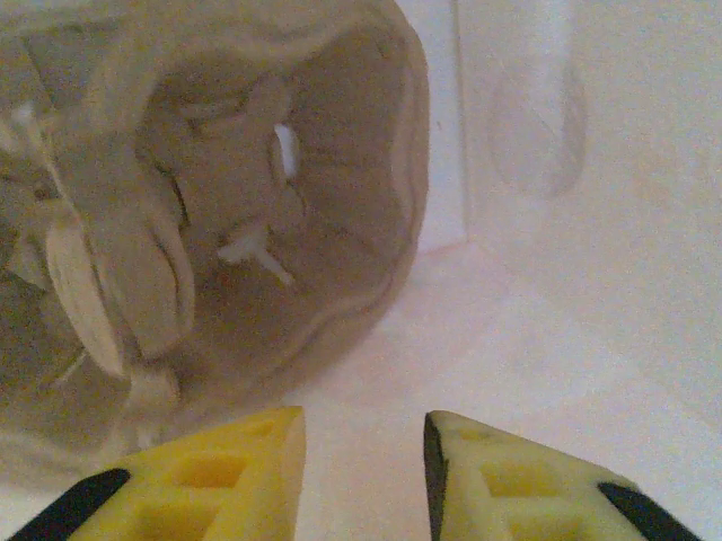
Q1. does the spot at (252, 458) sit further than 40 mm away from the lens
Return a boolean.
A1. True

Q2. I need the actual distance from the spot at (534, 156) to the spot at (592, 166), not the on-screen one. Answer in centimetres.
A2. 3.6 cm.

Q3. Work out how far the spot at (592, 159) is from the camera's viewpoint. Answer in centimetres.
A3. 20.9 cm.

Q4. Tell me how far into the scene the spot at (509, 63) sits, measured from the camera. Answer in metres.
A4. 0.174 m.

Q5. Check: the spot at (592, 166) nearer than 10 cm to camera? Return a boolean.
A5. False

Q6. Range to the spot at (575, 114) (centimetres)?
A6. 19.4 cm.

